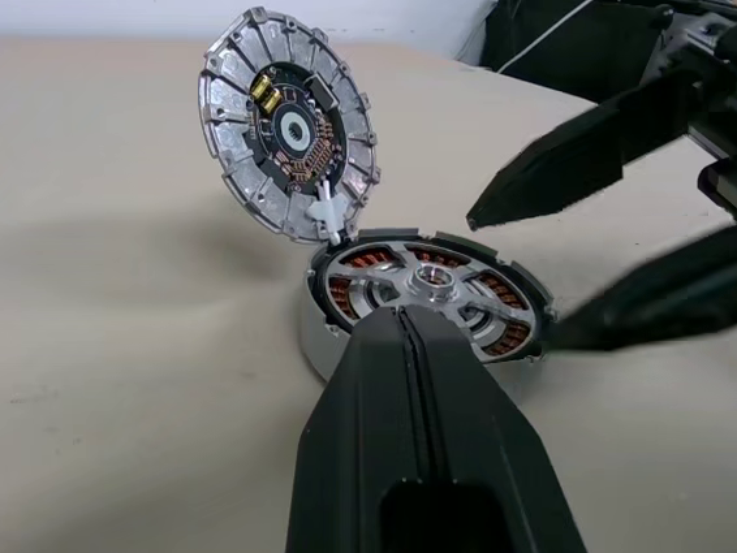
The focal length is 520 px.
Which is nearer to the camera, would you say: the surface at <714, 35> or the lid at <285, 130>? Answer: The surface at <714, 35>.
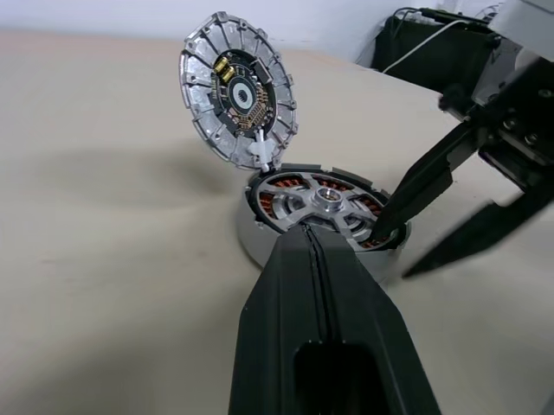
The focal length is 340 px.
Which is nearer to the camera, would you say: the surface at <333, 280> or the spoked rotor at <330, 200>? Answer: The surface at <333, 280>.
